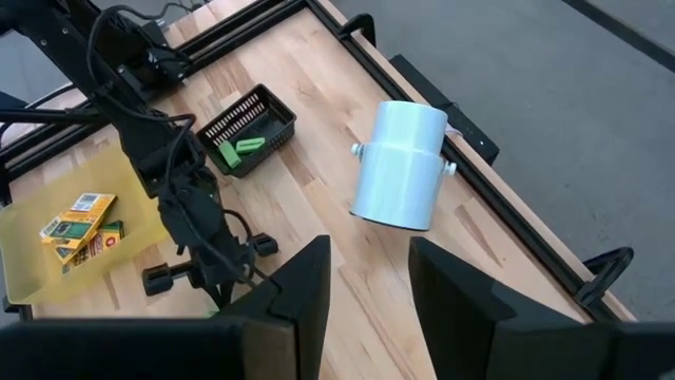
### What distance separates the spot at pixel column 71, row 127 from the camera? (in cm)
Maybe 70.3 centimetres.

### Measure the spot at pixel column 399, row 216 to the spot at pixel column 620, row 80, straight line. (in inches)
Around 68.6 inches.

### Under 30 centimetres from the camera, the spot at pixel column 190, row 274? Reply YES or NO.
NO

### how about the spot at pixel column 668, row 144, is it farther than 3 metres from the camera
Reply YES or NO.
NO

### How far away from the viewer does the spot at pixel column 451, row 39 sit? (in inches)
69.8 inches from the camera.

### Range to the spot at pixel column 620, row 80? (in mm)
Approximately 1535 millimetres.

